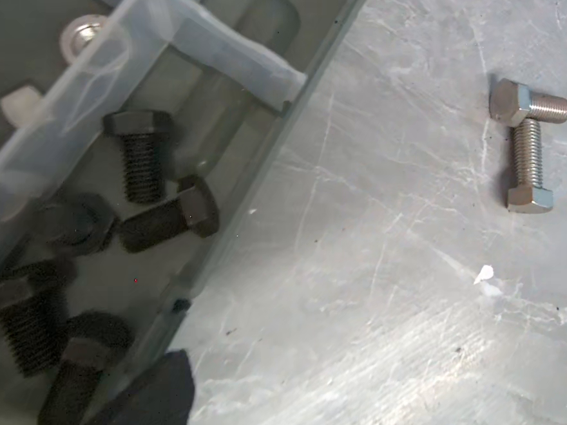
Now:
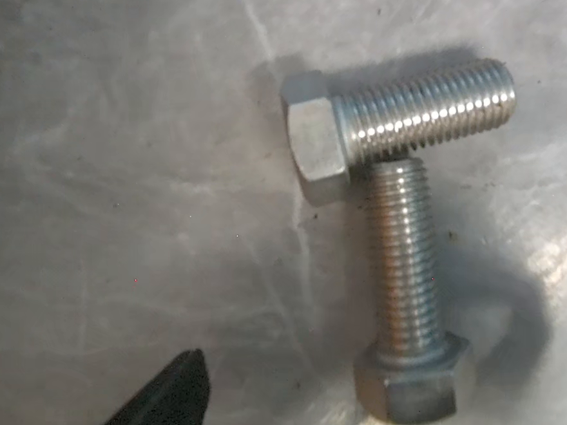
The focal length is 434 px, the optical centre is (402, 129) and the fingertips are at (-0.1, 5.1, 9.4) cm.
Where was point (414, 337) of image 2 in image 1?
[536, 182]
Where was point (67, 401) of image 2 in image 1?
[387, 180]
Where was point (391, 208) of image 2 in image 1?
[530, 138]
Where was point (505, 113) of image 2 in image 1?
[565, 119]
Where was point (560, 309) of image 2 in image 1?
out of view
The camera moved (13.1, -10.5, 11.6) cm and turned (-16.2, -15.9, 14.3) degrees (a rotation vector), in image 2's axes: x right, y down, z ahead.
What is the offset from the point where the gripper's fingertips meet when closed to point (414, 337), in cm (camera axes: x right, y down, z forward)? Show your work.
In image 1: (536, 182)
Lens distortion: small
Without the rotation = (536, 182) rotated by (16.2, 15.9, -14.3) degrees = (682, 0)
Parallax in y = 0 - 337 = -337 px
Pixels from centre = 0 - 129 = -129 px
Depth = (focal length * move down - pixels from centre * move ahead) / parallax = (434 * (-10.5) - (-129) * 11.6) / (-337) = (-4557 - (-1496.4)) / (-337) = -3060.6 / (-337) = 9.1 cm
Right of the camera: about 0.3 cm
Down from the camera: about 4.1 cm
Offset = (right, down, depth) - fingertips = (0.3, 4.1, 9.1) - (-0.1, 5.1, 9.4) = (0.4, -1.0, -0.3) cm
If I closed now, would that point be between the fingertips? maybe
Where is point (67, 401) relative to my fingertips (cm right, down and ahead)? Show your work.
In image 1: (387, 180)
Lens distortion: small
Without the rotation = (387, 180) rotated by (16.2, 15.9, -14.3) degrees = (507, 43)
Parallax in x = 507 - 67 = 440 px
Pixels from centre = 507 - 402 = 105 px
Depth = (focal length * move right - pixels from centre * move ahead) / parallax = (434 * 13.1 - 105 * 11.6) / 440 = (5685.4 - 1218) / 440 = 4467.4 / 440 = 10.2 cm
Right of the camera: about -7.9 cm
Down from the camera: about 6.0 cm
Offset = (right, down, depth) - fingertips = (-7.9, 6.0, 10.2) - (-0.1, 5.1, 9.4) = (-7.8, 0.9, 0.8) cm
If I closed now, would that point be between the fingertips? no
